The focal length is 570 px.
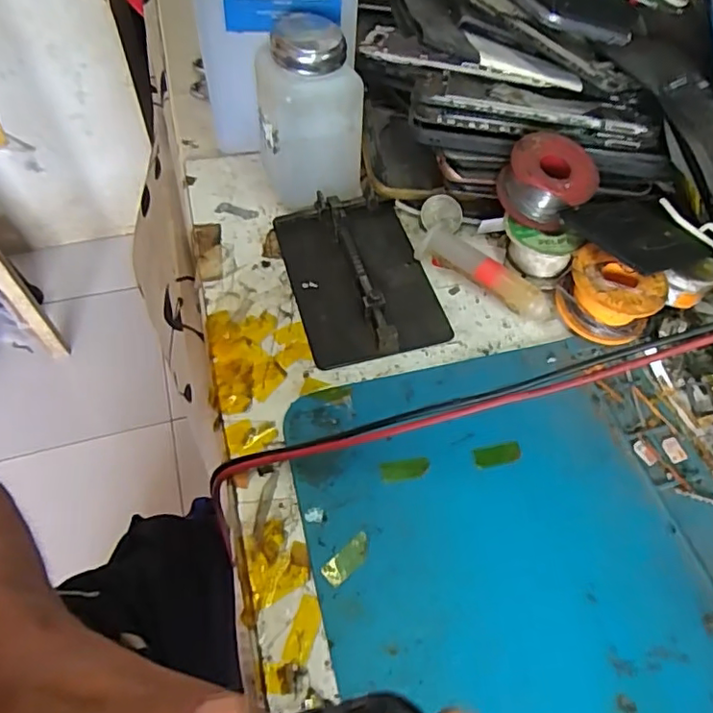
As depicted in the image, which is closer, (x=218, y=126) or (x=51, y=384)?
(x=218, y=126)

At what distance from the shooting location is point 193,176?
391 mm

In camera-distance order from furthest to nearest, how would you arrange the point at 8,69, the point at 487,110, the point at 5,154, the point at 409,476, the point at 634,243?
the point at 5,154, the point at 8,69, the point at 487,110, the point at 634,243, the point at 409,476

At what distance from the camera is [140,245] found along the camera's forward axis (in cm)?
64.9

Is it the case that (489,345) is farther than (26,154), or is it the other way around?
(26,154)

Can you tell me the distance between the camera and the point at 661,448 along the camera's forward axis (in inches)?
11.19

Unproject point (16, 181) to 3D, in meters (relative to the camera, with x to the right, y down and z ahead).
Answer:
(-0.845, -0.441, 1.461)

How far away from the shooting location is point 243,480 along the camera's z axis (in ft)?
0.88

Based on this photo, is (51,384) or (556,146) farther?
(51,384)

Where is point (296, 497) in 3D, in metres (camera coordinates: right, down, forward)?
(-0.027, 0.064, 0.266)

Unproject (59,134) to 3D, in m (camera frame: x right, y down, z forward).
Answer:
(-0.704, -0.531, 1.382)

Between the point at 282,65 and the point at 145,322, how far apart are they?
124.5 cm

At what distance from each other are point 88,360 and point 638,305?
1.45 meters

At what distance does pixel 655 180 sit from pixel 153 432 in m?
1.15

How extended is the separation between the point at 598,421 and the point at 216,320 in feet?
0.70

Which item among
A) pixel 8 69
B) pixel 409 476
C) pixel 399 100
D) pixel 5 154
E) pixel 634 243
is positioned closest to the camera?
pixel 409 476

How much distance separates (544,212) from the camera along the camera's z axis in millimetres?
331

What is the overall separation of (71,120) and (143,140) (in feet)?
0.52

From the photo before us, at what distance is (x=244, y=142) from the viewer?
0.42m

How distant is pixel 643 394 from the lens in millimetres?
301

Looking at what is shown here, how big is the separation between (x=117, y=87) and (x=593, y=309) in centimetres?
137.2

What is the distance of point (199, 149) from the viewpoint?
0.41 meters

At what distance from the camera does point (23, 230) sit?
1.56 meters
